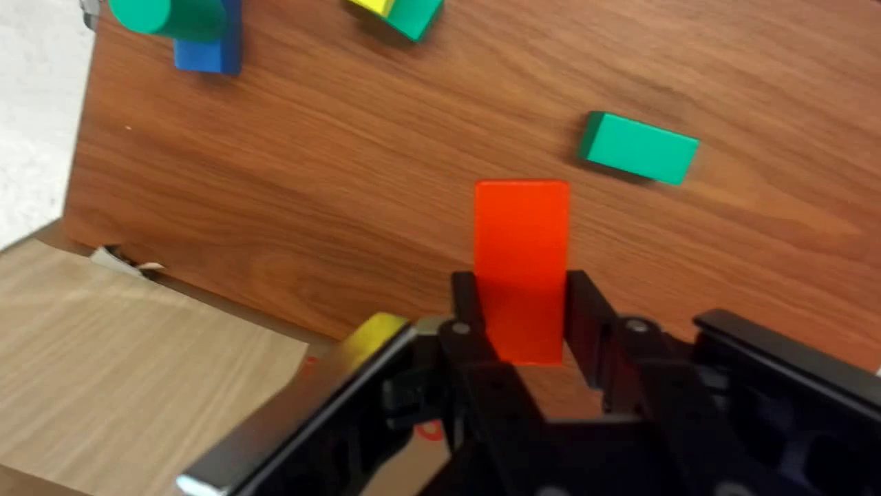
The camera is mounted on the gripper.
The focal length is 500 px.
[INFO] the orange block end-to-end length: 2.3 inches
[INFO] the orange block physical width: 1.1 inches
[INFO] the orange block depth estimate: 6.3 inches
